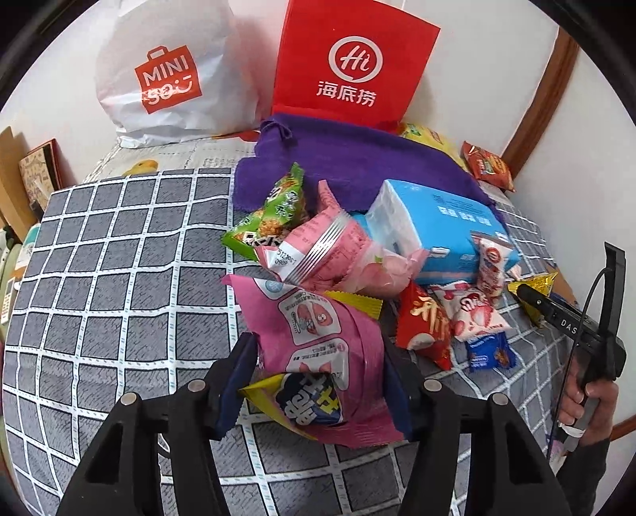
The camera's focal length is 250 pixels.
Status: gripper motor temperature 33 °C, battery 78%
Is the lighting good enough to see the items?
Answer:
Yes, the scene is brightly and fairly evenly lit, so the items are easy to see.
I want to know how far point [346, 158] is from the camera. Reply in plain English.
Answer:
The range from the camera to point [346, 158] is 32.5 cm.
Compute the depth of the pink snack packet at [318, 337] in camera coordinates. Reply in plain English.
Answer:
The distance between the camera and the pink snack packet at [318, 337] comes out to 10.1 cm.
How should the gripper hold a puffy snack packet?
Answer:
Grip it gently by a flat sealed edge so the bag doesn't burst or its contents get crushed.
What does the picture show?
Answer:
A black gripper reaches toward colourful snack packets on a grey checked cloth, with a purple cloth and two shopping bags behind them and a hand holding a black device at the right.
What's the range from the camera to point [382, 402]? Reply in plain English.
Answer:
Point [382, 402] sits 9.6 cm from the camera.
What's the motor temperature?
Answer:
33 °C
